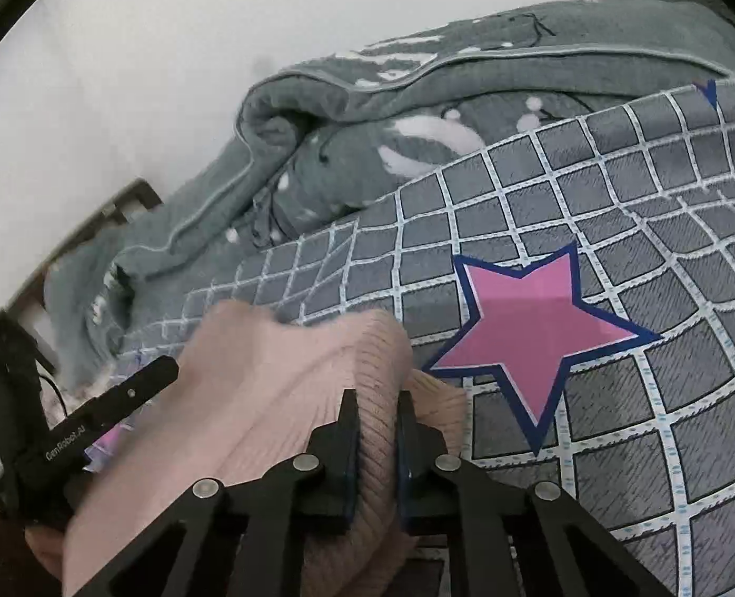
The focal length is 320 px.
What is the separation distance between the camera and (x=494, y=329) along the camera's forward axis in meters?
0.162

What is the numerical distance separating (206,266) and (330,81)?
0.290 metres

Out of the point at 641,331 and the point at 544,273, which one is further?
the point at 544,273

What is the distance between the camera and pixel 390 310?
0.210 m

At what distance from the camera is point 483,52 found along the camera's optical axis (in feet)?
0.728

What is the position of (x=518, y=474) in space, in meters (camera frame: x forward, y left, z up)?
(0.102, -0.058, -0.067)

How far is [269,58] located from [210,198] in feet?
1.552

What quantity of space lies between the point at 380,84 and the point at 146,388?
0.342m

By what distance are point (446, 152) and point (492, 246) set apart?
0.111 meters

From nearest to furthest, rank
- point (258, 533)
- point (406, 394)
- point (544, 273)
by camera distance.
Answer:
point (258, 533) < point (406, 394) < point (544, 273)

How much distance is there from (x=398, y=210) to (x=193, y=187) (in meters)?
0.404

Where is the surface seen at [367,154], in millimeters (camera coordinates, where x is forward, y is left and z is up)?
(288, 1, 137)

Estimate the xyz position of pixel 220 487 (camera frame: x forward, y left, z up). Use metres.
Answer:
(0.062, 0.035, -0.044)

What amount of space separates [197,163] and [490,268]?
3.258 ft

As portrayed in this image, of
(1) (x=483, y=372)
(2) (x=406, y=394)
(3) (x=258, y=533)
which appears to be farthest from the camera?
(1) (x=483, y=372)

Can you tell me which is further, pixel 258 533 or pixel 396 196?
pixel 396 196

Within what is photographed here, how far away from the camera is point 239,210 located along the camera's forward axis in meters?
0.385

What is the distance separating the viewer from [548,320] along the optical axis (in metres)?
0.147

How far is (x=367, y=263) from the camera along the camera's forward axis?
247 millimetres

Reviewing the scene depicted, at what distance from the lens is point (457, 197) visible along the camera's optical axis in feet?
0.810

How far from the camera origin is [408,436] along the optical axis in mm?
87

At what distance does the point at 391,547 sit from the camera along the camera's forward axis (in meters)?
0.087

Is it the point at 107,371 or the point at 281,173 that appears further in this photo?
the point at 107,371
